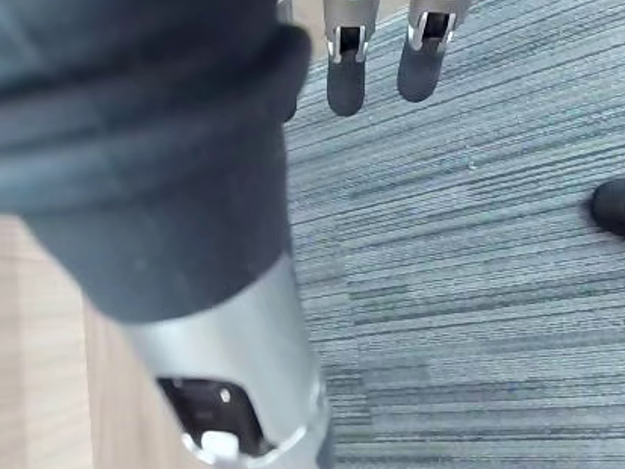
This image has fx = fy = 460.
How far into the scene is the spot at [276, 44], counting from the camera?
5.2 cm
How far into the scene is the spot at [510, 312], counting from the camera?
57.8 cm
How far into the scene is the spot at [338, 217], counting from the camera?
67.7 cm
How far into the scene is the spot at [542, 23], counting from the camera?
56.7 cm
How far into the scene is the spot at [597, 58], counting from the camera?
54.2 cm
